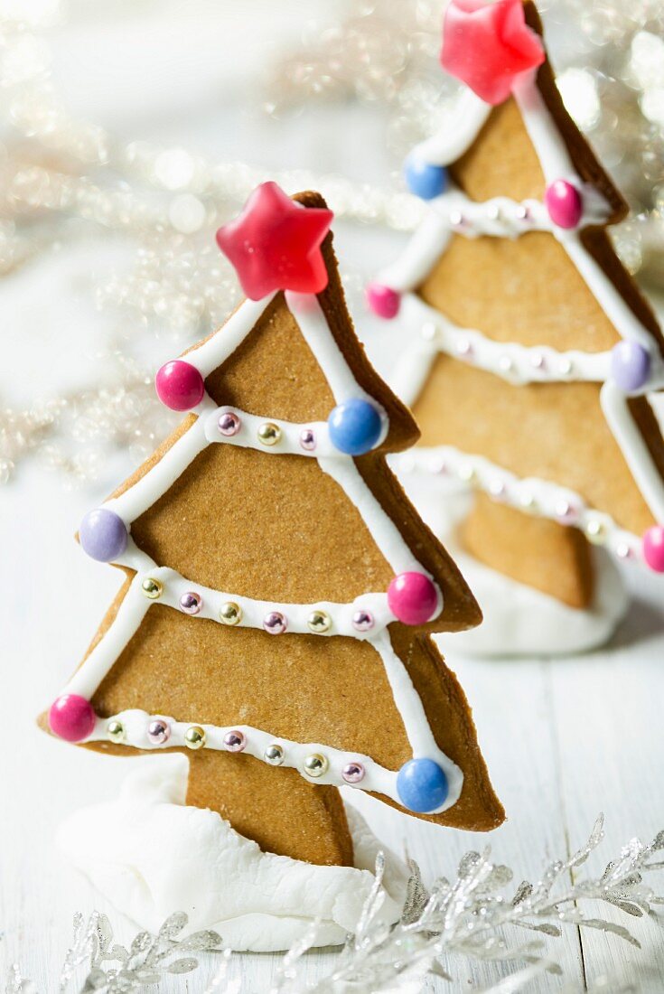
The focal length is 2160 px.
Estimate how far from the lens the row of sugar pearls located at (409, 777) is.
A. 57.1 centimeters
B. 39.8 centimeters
B. 39.8 centimeters

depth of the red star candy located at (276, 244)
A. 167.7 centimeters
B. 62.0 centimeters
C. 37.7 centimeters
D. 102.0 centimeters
C. 37.7 centimeters

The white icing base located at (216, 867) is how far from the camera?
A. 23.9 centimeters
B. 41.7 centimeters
B. 41.7 centimeters

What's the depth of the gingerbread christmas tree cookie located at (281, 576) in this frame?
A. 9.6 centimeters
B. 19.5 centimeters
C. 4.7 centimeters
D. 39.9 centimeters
D. 39.9 centimeters

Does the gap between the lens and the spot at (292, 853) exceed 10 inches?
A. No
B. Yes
B. Yes

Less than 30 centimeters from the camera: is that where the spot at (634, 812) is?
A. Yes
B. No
B. No

